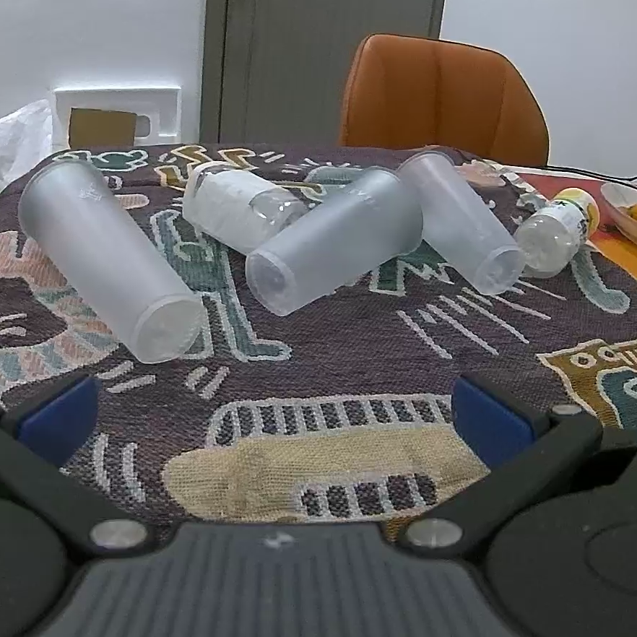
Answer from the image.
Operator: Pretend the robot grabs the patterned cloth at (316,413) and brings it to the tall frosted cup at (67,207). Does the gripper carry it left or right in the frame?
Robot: left
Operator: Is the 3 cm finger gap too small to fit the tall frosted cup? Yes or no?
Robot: Yes.
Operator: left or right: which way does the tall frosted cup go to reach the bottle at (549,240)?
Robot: right
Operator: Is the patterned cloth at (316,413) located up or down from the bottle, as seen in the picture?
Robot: down
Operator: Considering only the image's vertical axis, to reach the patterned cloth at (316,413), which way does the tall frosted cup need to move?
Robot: down
